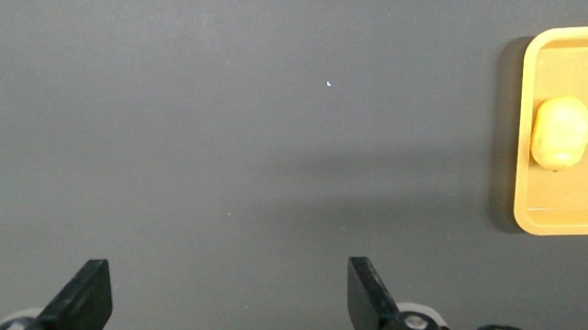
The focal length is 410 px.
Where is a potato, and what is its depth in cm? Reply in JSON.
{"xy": [559, 132], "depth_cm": 48.6}
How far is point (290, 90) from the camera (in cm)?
54.1
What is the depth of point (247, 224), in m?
0.576
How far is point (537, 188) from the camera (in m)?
0.539
